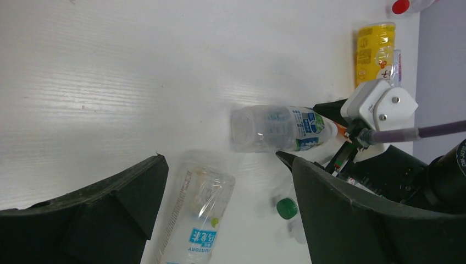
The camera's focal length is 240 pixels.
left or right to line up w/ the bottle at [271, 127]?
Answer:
Right
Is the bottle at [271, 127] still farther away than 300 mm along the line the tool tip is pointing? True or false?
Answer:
False
